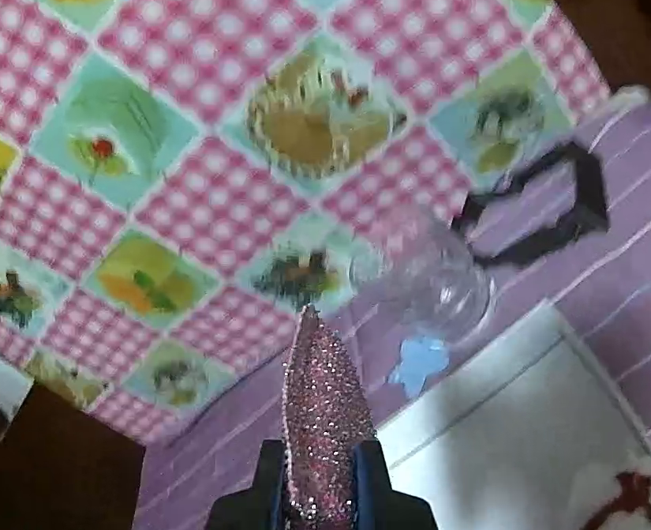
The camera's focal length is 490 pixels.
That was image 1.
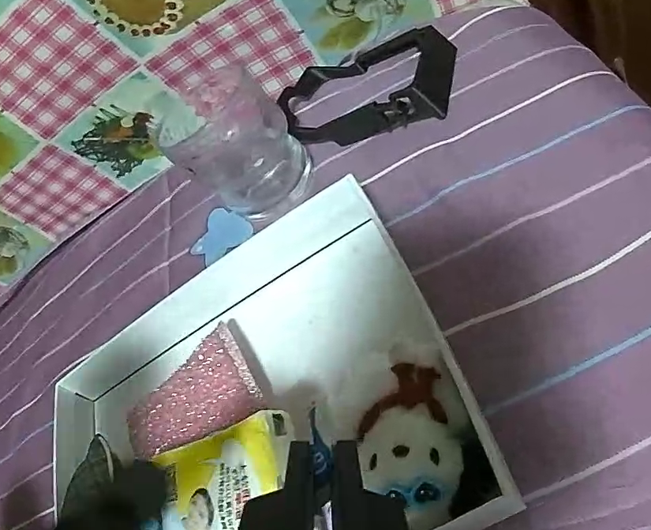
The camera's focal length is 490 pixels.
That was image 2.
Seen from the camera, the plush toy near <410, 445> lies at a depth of 17.2 centimetres.
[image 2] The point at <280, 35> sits 39.2 centimetres from the camera.
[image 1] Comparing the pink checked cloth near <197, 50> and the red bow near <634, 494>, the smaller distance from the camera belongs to the red bow.
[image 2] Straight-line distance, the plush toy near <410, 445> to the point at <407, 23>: 37.6 centimetres.
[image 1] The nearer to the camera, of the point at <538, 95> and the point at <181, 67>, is the point at <181, 67>.
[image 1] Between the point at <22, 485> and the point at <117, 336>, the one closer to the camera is the point at <117, 336>.
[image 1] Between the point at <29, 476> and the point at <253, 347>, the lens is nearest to the point at <253, 347>.
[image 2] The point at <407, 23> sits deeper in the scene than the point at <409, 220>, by 12.1 centimetres.
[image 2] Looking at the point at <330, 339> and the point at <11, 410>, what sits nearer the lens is the point at <330, 339>.
